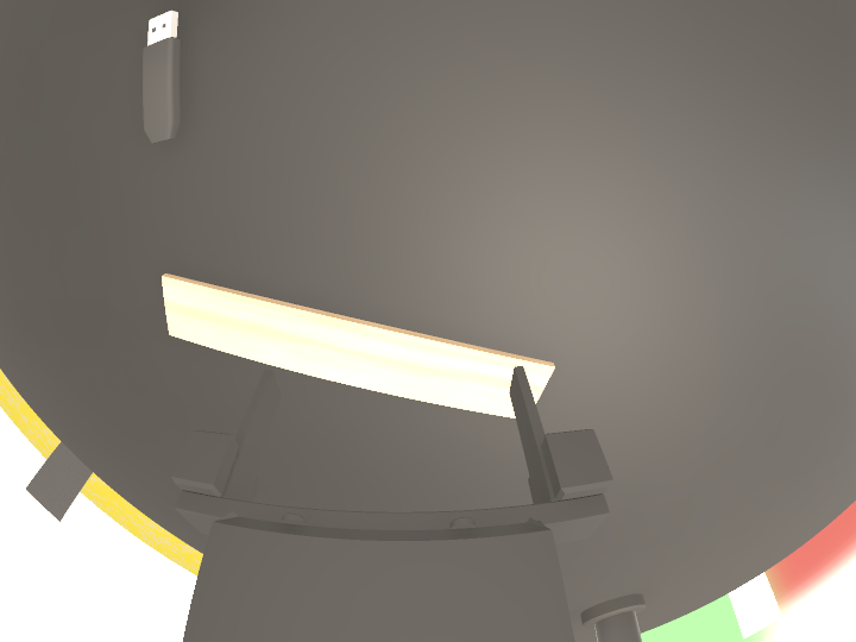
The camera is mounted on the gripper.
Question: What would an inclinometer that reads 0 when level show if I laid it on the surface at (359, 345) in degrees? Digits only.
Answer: 0

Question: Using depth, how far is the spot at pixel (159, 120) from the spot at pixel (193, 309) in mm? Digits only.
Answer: 80

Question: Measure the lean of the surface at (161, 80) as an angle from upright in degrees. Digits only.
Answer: 89

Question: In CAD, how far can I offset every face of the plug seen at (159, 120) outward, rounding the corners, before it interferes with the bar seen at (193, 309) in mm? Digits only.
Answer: 57

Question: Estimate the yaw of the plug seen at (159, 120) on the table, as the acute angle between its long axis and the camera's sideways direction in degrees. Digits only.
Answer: 88

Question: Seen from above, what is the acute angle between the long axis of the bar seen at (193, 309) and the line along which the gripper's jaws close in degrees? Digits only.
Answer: 14

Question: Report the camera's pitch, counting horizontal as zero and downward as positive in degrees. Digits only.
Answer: 61

